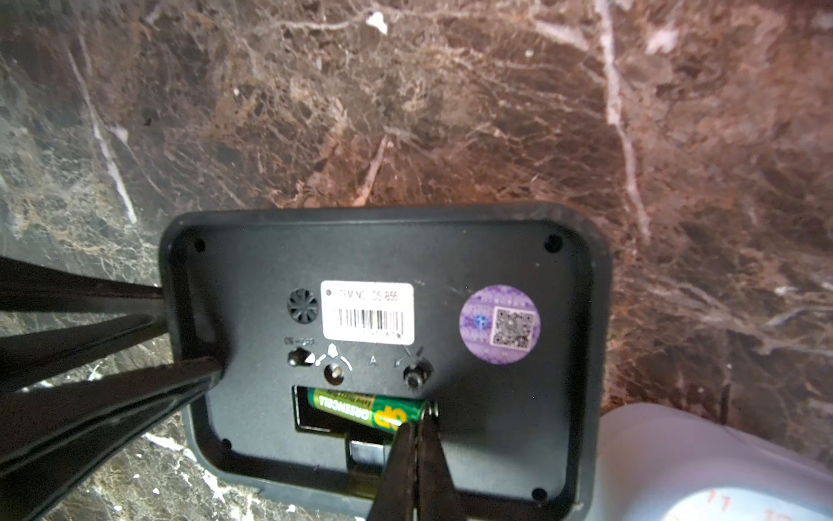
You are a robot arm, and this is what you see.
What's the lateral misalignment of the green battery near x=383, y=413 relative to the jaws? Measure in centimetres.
left by 1.1
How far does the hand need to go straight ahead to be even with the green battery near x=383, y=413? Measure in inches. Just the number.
0.2
